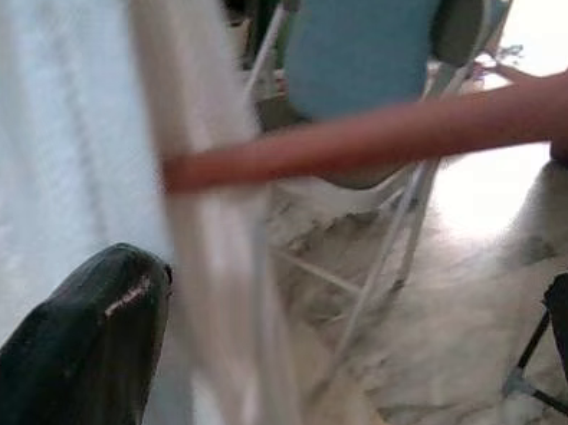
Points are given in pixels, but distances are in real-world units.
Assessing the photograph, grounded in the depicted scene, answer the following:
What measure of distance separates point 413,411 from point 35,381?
104.3 cm

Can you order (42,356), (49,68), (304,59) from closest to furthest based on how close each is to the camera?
(42,356), (49,68), (304,59)

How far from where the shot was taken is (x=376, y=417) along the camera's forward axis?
0.993 metres

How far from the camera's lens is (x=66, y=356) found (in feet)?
0.215

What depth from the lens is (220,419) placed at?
0.383 feet

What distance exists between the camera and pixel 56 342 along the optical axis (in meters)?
0.067

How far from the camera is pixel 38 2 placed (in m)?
0.089

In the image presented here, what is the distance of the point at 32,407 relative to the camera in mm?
59

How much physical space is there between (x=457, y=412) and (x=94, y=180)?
1.054 metres

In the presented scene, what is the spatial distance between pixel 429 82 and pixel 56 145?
1063 millimetres

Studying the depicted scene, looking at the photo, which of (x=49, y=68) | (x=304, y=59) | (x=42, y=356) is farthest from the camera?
(x=304, y=59)

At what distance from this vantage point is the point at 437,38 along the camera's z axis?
3.339 feet

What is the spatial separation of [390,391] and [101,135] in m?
1.033

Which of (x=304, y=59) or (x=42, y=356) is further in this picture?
(x=304, y=59)

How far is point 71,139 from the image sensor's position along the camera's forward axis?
0.095m

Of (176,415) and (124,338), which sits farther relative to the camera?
(176,415)

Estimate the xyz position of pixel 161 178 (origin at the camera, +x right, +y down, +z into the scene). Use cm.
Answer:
(-2.0, -0.5, 9.9)

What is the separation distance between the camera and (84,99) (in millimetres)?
93

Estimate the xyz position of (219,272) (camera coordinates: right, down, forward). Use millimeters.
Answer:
(-13, 12, 120)

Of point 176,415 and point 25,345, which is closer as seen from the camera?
point 25,345

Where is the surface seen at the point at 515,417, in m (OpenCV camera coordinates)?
(0.426, 0.377, 1.026)

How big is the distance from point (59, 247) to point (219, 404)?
0.143 ft
